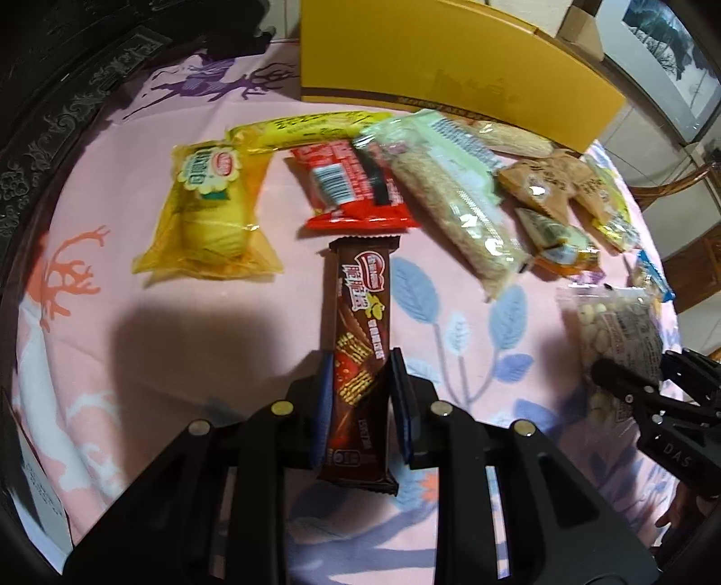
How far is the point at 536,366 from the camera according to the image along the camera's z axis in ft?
0.451

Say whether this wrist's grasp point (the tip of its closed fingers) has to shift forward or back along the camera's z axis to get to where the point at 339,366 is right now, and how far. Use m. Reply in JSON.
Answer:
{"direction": "back", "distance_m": 0.023}

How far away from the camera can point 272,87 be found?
22.4 cm

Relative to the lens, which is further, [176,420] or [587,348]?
[587,348]

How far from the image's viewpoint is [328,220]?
0.147 meters

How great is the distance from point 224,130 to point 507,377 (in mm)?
277

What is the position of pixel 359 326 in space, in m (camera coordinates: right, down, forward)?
(0.000, 0.016, 0.115)

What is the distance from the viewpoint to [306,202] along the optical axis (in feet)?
0.540

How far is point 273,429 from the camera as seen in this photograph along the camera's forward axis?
0.216 ft

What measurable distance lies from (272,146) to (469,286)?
0.162 metres

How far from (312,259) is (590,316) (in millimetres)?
192

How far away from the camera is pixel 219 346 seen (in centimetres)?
12.7

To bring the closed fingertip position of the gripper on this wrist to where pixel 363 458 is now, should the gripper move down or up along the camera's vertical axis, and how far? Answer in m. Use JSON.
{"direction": "down", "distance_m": 0.027}

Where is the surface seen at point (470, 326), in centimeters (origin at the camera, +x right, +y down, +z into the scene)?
(6.1, 2.1, 14.3)

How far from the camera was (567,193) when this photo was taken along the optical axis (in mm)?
160

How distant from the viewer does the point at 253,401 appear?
0.389ft

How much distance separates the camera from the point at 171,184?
0.164 meters

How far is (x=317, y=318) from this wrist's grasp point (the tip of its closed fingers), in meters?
0.029

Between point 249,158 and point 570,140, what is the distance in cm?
32.0

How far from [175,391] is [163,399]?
0.010 m

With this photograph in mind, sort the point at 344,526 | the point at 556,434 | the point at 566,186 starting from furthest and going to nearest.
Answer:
the point at 566,186, the point at 556,434, the point at 344,526

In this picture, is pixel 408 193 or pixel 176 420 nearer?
pixel 176 420

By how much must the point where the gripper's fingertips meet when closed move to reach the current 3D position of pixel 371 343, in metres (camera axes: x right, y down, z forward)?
(0.005, -0.013, -0.019)

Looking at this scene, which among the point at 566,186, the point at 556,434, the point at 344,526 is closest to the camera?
the point at 344,526

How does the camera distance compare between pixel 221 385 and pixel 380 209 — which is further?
pixel 380 209

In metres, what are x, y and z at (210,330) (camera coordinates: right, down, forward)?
(-0.078, 0.022, 0.129)

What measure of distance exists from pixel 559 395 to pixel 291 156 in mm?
243
